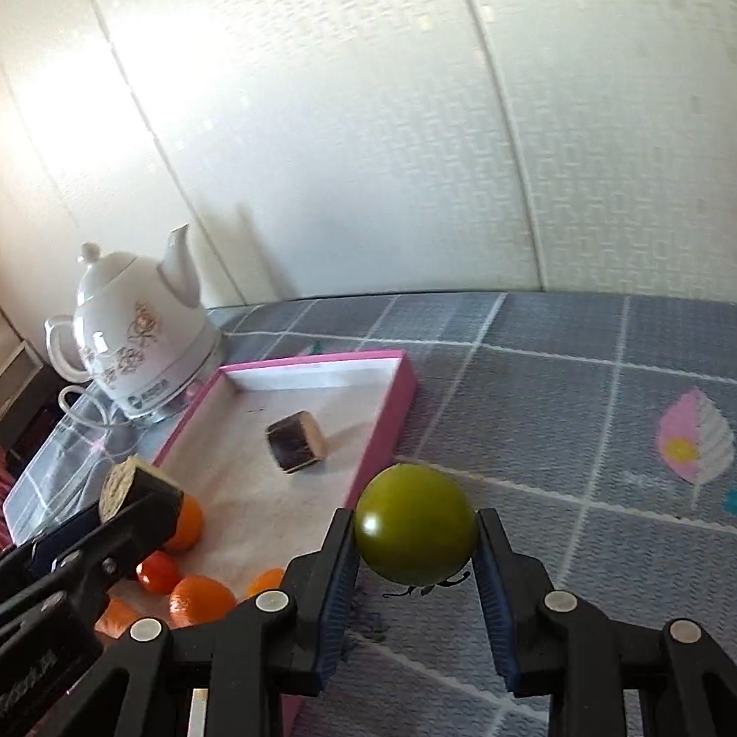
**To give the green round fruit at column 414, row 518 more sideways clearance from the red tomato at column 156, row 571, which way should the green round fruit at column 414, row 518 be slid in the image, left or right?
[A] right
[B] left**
A

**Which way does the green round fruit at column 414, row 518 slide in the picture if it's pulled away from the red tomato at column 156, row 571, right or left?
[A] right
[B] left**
A

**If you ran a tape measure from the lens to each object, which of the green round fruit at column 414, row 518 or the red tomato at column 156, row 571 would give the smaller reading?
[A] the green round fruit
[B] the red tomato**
A

